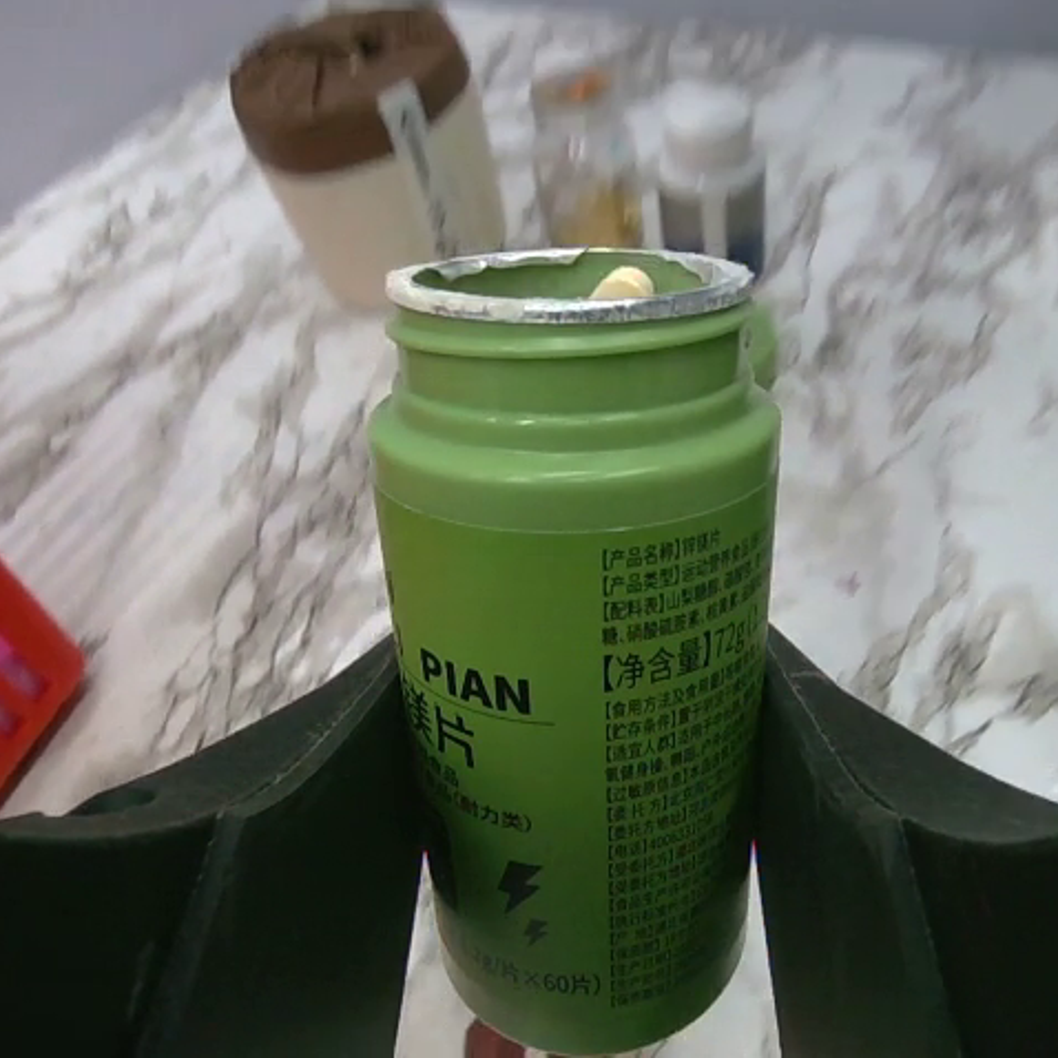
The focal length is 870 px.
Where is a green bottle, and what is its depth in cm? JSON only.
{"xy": [576, 448], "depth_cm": 8.5}
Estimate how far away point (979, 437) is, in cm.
36.2
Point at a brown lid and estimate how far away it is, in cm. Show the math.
Position in the image: (306, 85)
Endpoints: (240, 123), (463, 51)
Apparent size = sqrt((463 - 240)^2 + (123 - 51)^2) = 234 px
Real size: about 10.7 cm
Distance from the camera = focal length * real size / apparent size = 870 * 10.7 / 234 = 39.8 cm
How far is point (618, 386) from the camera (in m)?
0.084
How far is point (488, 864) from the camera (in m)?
0.107
